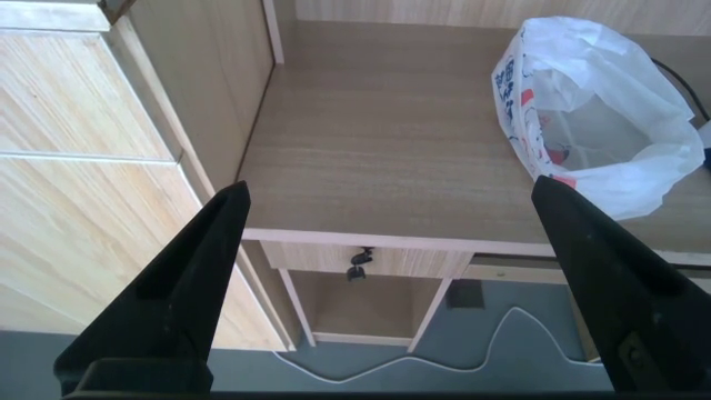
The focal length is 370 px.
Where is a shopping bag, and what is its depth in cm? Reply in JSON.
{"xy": [600, 111], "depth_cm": 56.5}
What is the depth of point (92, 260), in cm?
57.2
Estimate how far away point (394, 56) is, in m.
0.653
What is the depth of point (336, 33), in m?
0.691
